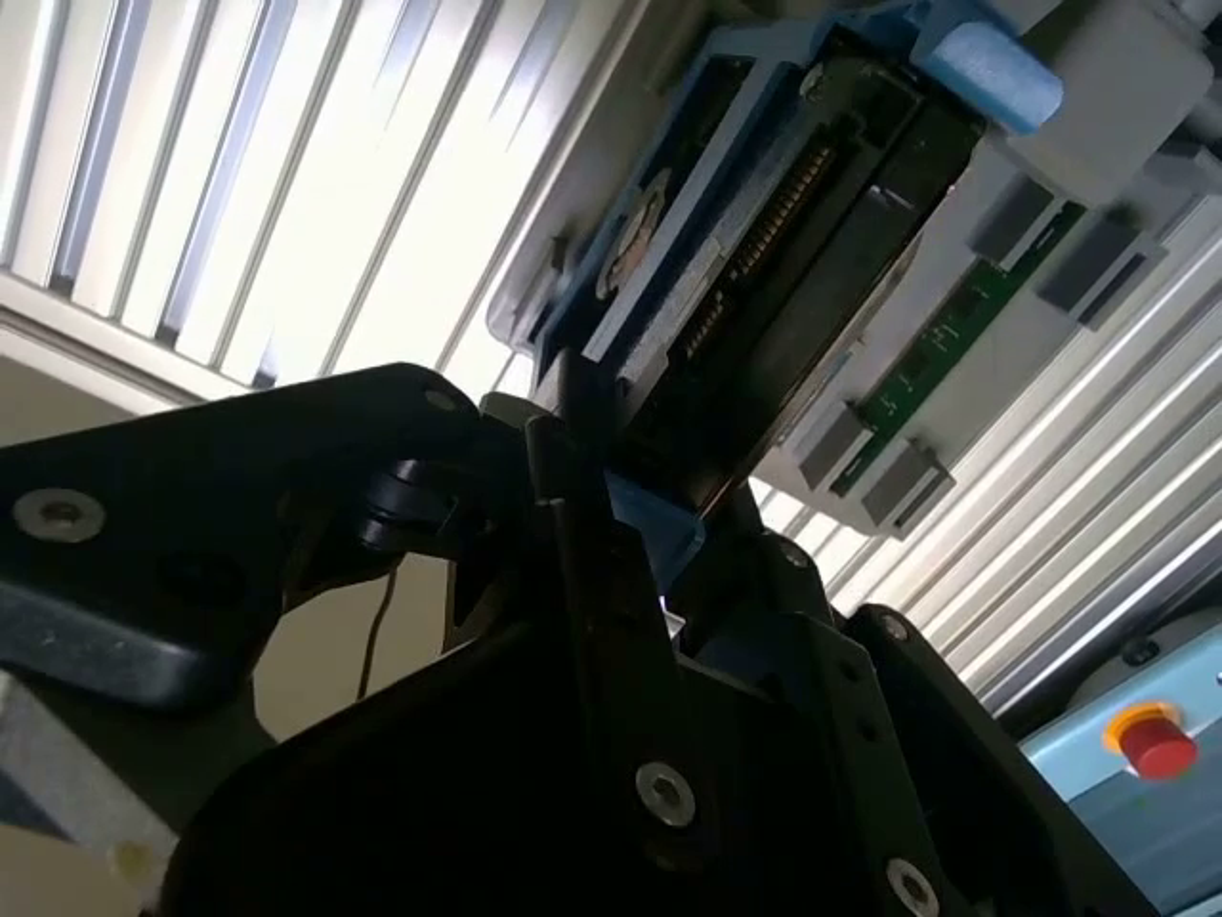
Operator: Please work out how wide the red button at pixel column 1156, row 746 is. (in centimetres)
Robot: Around 2.7 cm
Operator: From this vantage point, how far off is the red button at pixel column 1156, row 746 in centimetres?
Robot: Around 35.5 cm
